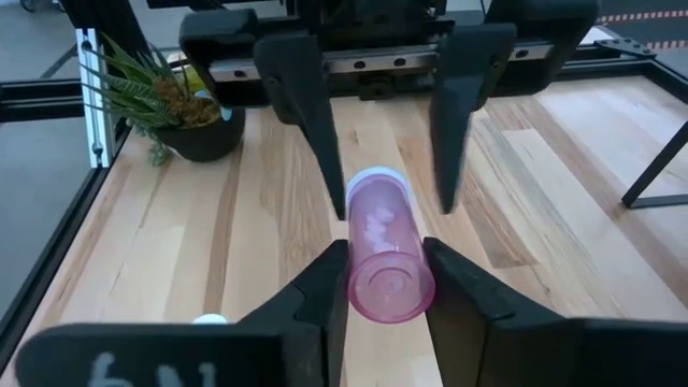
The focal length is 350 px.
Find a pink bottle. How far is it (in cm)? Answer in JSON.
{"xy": [390, 277], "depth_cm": 8.8}
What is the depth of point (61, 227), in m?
0.324
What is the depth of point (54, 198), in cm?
35.1
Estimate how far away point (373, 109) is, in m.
0.462
